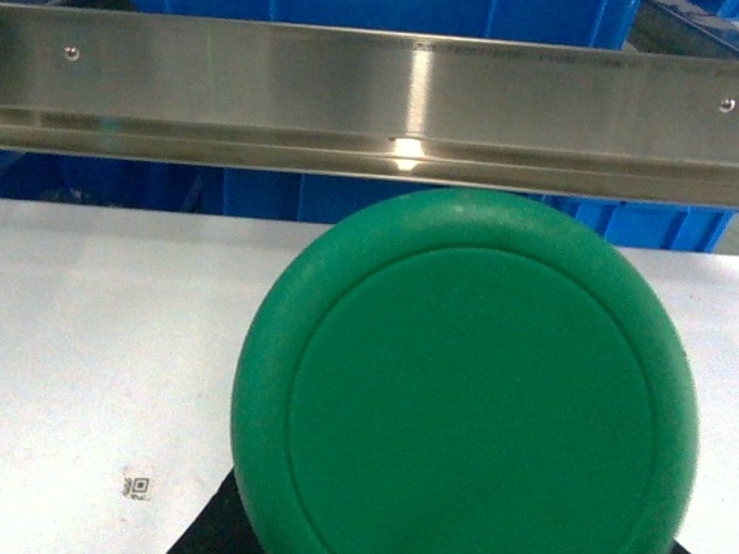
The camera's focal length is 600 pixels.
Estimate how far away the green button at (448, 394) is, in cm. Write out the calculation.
Physical size ~ 5.1 cm
Opposite edges: (232, 394), (694, 394)
Size in the image = 694 - 232 = 462 px
Distance from the camera = focal length * physical size / size in the image = 600 * 5.1 / 462 = 6.6 cm
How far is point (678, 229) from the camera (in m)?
1.053
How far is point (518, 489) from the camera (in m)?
0.064
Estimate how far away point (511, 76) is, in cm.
35.3
